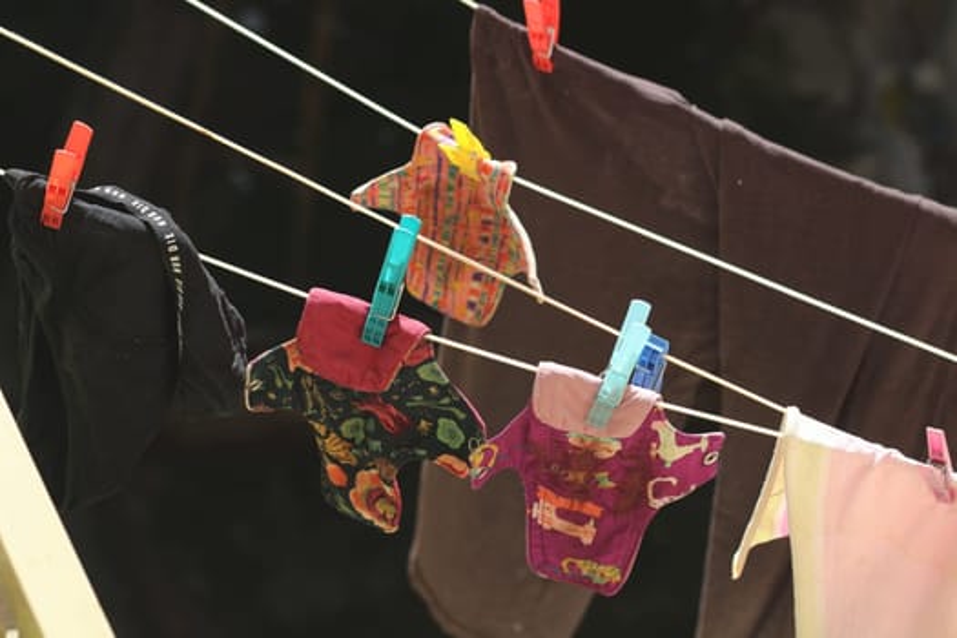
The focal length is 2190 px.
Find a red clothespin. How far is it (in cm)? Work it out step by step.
Location: (64, 174)
Opposite edges: (46, 226), (82, 123)
Apparent size = sqrt((82 - 46)^2 + (226 - 123)^2) = 109 px
Real size: about 6.8 cm
Depth = focal length * real size / apparent size = 2190 * 6.8 / 109 = 136.6 cm
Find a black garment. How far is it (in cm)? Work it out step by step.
Location: (112, 334)
Opposite edges: (104, 188), (123, 480)
Apparent size = sqrt((123 - 104)^2 + (480 - 188)^2) = 293 px
Real size: about 18.9 cm
Depth = focal length * real size / apparent size = 2190 * 18.9 / 293 = 141.3 cm
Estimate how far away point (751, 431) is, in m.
1.56
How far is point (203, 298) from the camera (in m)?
1.40
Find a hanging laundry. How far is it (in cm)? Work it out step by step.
Location: (593, 474)
Opposite edges: (473, 485), (717, 458)
Apparent size = sqrt((717 - 473)^2 + (485 - 458)^2) = 245 px
Real size: about 15.7 cm
Depth = focal length * real size / apparent size = 2190 * 15.7 / 245 = 140.3 cm
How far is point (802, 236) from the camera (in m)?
1.47
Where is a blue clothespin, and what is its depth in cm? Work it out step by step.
Location: (391, 281)
Opposite edges: (370, 345), (411, 216)
Apparent size = sqrt((411 - 370)^2 + (345 - 216)^2) = 135 px
Real size: about 8.2 cm
Depth = focal length * real size / apparent size = 2190 * 8.2 / 135 = 133.0 cm
